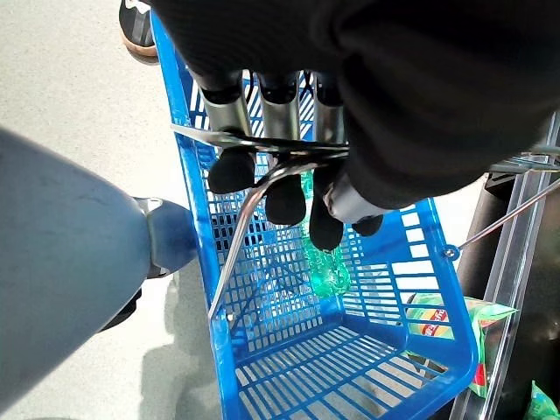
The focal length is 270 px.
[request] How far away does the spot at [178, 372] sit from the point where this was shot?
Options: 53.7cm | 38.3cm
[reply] 53.7cm
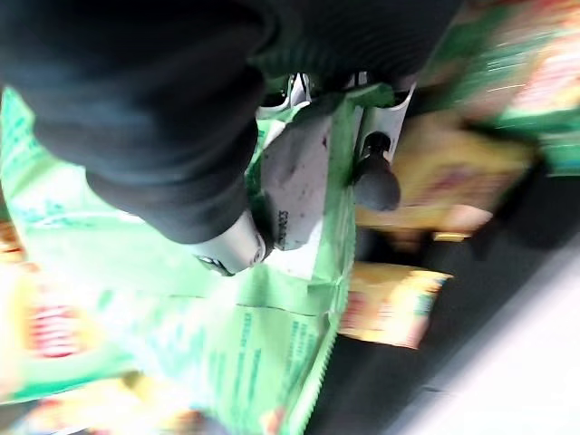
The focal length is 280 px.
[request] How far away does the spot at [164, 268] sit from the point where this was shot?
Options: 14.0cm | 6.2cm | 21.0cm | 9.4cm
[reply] 14.0cm
